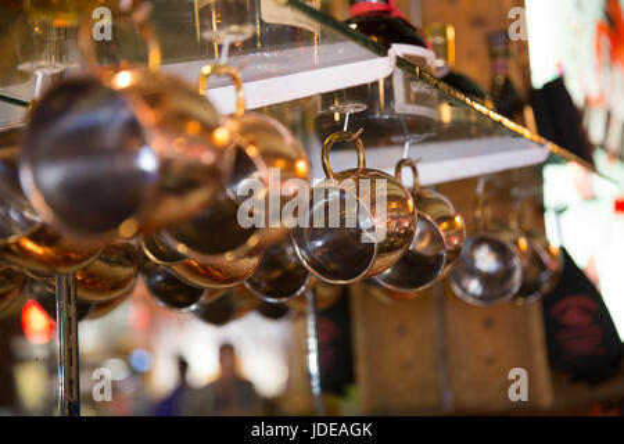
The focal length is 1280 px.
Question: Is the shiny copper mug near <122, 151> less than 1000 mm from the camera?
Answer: yep

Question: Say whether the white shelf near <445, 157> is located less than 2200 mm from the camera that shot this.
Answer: yep

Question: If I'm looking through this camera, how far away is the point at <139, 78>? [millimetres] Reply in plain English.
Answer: About 694 mm from the camera.

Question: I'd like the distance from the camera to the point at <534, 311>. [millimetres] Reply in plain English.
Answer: The depth is 1804 mm.

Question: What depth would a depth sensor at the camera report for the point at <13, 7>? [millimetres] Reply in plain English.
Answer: I'd estimate 876 mm.

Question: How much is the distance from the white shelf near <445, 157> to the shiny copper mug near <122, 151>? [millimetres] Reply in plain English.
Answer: Estimated: 600 mm.

